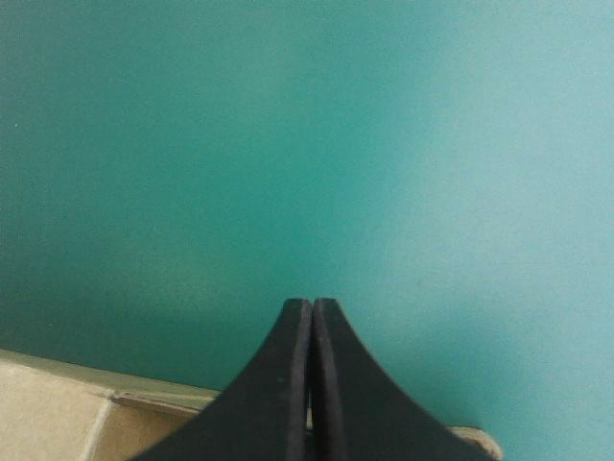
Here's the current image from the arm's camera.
Hey, which is nearer the camera, the point at (177, 349) or the point at (102, 74)?

The point at (177, 349), I think.

i need the depth for the point at (516, 57)

Somewhere near 29.8 cm.

Distance from the point at (177, 349) to the point at (390, 78)?

Roughly 23.9 cm in a straight line.

Please give distance of the point at (571, 287) from the point at (516, 57).

Roughly 14.3 cm.

Judging from the image, how far is the point at (435, 397) from the point at (102, 74)?

The distance is about 35.3 cm.

